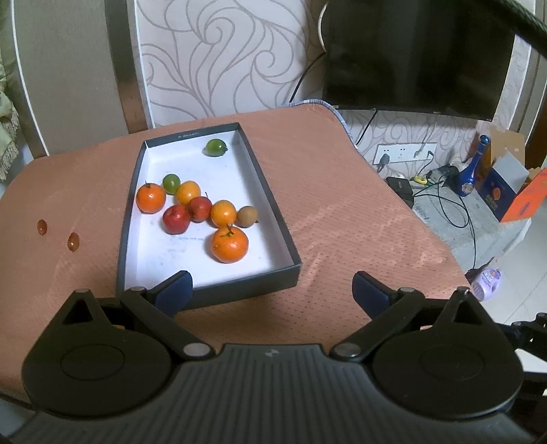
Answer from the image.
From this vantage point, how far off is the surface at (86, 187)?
36.5 cm
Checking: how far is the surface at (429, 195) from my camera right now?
94.3 cm
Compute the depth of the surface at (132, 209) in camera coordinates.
28.6 cm
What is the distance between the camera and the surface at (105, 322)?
6.5 cm
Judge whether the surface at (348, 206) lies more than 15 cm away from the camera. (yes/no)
yes
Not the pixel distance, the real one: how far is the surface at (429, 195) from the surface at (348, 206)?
83.0 cm
